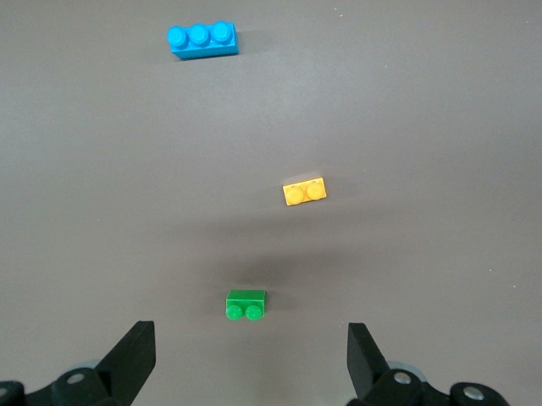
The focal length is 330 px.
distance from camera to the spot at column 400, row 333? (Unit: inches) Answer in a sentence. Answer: I'd say 22.8 in.
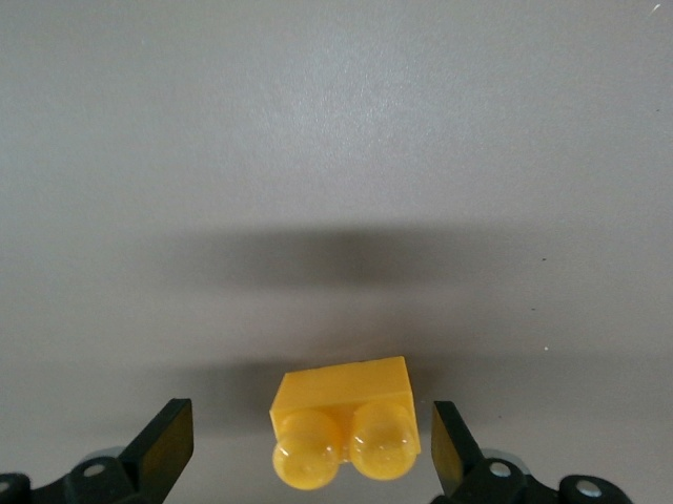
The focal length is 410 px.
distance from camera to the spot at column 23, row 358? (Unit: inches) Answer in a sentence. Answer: I'd say 8.4 in.
